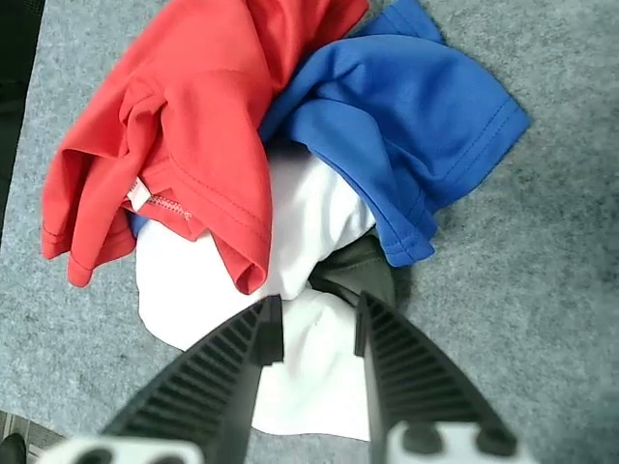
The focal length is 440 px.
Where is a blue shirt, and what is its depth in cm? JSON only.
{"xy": [405, 127], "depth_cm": 24.9}
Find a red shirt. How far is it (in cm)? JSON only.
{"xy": [174, 127], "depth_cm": 20.6}
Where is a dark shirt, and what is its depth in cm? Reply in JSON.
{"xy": [361, 270], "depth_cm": 24.6}
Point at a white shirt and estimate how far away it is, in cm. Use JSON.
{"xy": [300, 377], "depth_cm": 24.3}
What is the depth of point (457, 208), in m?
0.256
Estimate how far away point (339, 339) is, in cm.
24.5
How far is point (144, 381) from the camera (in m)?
0.330
